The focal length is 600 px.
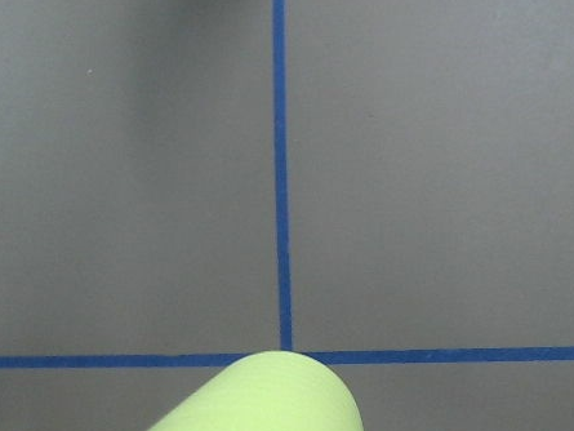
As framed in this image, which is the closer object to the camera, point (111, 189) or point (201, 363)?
point (201, 363)

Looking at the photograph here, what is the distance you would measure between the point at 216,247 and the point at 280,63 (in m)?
0.163

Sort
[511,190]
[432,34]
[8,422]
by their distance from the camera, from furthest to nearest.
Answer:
1. [8,422]
2. [432,34]
3. [511,190]

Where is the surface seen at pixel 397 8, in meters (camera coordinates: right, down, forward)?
(0.092, -0.171, 0.488)

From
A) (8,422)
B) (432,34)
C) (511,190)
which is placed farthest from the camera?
(8,422)

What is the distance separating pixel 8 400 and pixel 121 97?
274 millimetres

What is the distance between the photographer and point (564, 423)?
16.42 inches

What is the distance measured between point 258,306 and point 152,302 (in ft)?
0.294

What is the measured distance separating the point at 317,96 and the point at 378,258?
144mm

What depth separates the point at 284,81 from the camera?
0.500 metres

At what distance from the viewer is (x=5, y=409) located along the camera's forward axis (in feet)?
1.677

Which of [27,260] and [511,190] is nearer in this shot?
[511,190]

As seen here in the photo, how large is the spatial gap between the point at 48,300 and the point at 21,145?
0.141 m

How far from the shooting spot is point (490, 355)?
0.431 meters

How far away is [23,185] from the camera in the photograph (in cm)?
53.8

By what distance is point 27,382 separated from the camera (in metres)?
0.510

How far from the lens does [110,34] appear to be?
54.1 centimetres

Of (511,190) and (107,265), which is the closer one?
(511,190)

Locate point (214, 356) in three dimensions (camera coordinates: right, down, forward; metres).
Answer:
(-0.057, 0.113, 0.479)

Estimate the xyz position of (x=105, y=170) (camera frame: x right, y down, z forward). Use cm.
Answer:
(-15.6, -3.8, 52.3)

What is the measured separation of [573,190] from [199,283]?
30.2cm

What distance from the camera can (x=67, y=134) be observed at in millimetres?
535

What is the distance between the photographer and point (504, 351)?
429 mm
